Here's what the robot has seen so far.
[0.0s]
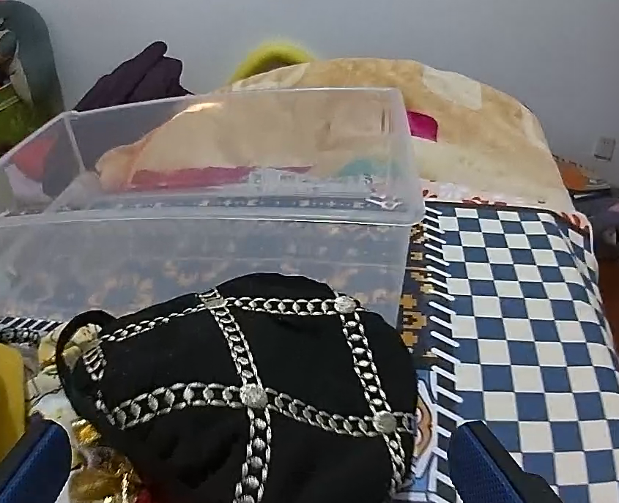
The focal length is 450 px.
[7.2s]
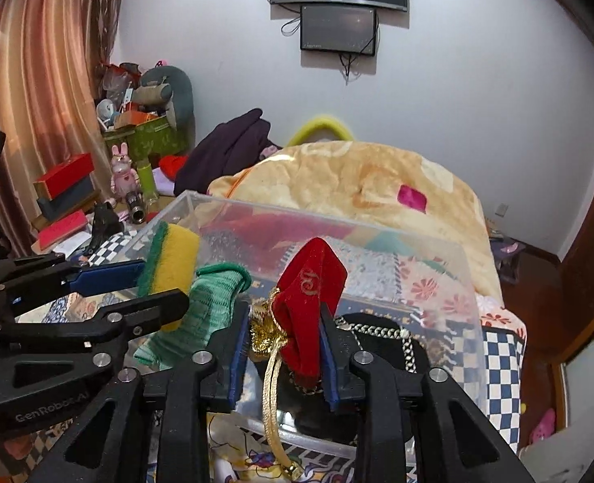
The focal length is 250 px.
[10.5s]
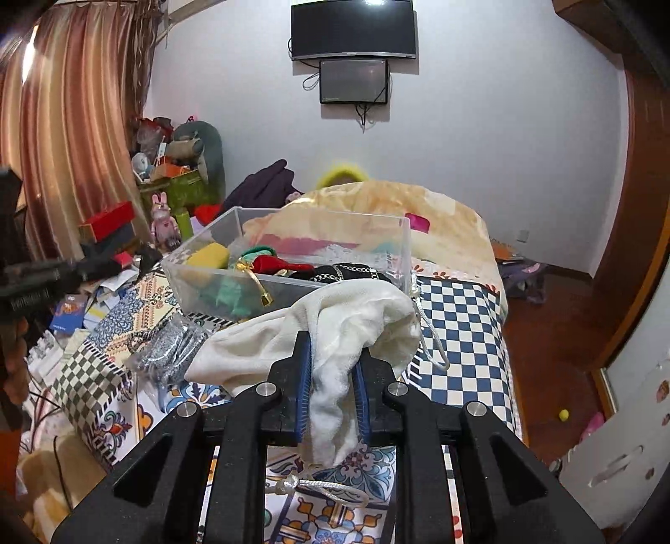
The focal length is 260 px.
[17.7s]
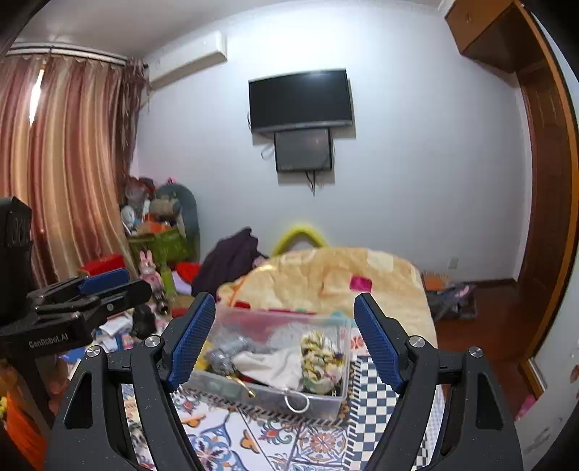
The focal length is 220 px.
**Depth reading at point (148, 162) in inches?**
73.3 inches

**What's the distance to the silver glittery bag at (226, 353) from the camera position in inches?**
11.7 inches

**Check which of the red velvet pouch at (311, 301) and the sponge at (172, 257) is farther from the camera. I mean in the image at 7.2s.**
The sponge

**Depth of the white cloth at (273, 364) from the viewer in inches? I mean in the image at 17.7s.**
10.6 inches

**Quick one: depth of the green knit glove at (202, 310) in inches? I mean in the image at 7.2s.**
6.8 inches

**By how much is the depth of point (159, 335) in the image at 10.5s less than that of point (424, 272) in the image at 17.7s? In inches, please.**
48.7 inches

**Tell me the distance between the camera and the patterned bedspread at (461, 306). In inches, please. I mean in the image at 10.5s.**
11.0 inches

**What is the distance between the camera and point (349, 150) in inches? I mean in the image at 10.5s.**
57.4 inches

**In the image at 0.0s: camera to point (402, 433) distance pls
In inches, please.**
5.4 inches

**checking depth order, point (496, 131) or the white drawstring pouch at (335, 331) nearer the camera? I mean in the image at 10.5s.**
The white drawstring pouch at (335, 331)

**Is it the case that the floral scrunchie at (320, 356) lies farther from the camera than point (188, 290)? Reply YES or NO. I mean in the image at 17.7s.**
NO

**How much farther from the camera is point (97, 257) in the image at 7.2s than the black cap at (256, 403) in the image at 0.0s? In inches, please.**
5.7 inches

